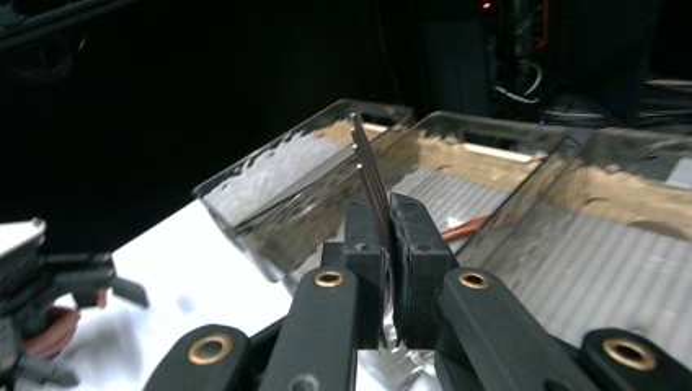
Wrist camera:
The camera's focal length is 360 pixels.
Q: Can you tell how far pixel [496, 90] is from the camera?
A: 1446 millimetres
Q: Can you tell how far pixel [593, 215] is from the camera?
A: 323 millimetres
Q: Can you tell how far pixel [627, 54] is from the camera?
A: 1176 millimetres
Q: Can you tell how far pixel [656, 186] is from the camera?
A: 297 millimetres
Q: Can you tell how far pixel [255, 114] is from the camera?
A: 1214 millimetres
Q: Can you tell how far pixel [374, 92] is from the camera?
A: 1518 millimetres
